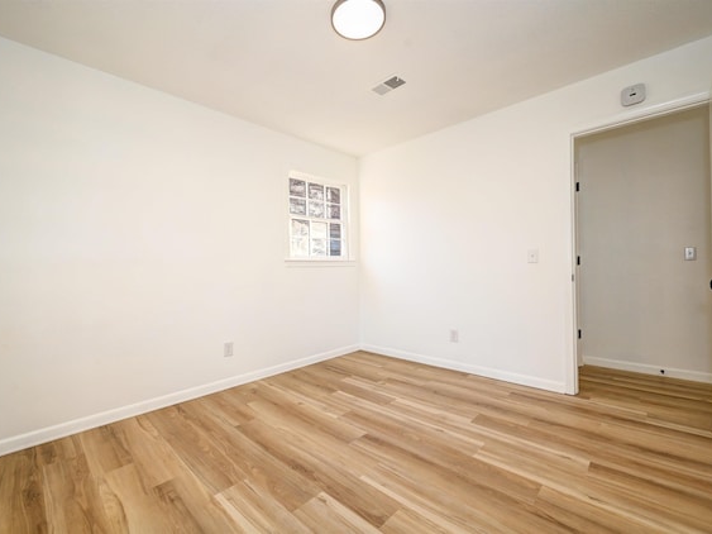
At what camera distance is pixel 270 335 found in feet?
10.4

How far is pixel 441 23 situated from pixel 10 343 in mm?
3291

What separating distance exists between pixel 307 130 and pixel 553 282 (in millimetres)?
2794

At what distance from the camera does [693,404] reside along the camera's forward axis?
8.00 ft

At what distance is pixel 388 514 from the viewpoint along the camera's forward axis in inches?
53.2

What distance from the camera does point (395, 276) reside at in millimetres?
3854

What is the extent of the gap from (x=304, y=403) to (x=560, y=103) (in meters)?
3.29

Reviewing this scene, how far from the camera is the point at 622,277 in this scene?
3.34m

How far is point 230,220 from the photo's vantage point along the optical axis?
2.90 meters

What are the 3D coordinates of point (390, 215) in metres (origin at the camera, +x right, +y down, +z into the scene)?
(0.42, -0.64, 3.90)

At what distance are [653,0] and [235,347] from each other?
3.77m

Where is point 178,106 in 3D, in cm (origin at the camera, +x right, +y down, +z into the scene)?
(-152, -137, 259)

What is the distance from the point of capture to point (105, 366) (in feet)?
7.16

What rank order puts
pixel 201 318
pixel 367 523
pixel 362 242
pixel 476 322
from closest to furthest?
pixel 367 523 < pixel 201 318 < pixel 476 322 < pixel 362 242

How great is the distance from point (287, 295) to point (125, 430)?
1.74 meters

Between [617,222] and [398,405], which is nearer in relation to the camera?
[398,405]

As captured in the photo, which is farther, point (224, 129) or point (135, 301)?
point (224, 129)

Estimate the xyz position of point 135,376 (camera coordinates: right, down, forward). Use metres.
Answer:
(-1.70, 0.84, 2.32)

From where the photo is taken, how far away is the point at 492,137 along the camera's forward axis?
3051 mm

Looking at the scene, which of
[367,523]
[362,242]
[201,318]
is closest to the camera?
[367,523]

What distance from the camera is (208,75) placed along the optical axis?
2.30 metres

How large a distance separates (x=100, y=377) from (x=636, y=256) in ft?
16.1

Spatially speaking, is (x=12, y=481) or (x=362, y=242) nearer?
(x=12, y=481)
